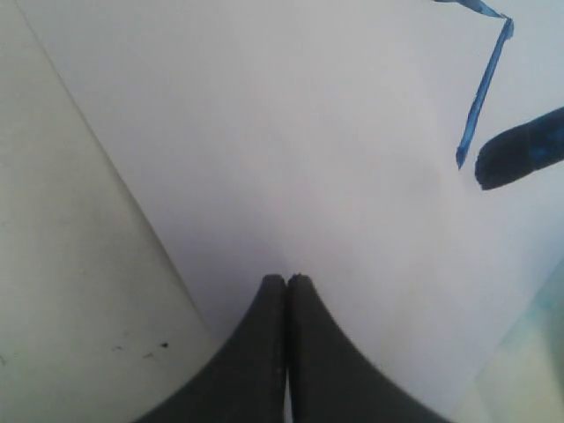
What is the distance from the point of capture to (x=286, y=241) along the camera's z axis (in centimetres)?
14.1

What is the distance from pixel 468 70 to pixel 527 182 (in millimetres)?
62

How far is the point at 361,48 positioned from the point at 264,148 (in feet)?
0.24

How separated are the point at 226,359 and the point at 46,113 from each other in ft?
0.29

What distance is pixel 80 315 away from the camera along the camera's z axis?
0.11 meters

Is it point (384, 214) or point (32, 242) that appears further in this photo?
point (384, 214)

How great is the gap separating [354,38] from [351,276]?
104 mm

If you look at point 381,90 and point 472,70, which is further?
point 472,70

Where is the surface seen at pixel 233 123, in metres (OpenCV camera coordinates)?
(-0.016, -0.023, 0.147)

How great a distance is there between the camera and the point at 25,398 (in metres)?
0.10

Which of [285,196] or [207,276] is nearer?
[207,276]

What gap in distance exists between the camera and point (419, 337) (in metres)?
0.15

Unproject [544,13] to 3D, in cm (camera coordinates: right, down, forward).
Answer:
(16.3, -11.0, 27.0)

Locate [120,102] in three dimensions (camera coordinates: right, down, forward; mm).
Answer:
(-48, -27, 131)

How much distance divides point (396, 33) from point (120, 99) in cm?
13.2

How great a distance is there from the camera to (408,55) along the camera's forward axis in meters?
0.20

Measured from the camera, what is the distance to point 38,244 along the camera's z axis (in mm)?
110

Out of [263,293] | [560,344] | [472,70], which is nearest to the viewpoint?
[263,293]

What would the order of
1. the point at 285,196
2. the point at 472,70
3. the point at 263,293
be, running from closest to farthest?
the point at 263,293 → the point at 285,196 → the point at 472,70

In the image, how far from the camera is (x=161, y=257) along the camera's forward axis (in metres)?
0.12

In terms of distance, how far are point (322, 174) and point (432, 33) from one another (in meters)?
0.11

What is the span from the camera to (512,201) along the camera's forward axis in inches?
7.78

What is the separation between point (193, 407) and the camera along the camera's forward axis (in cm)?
6.2
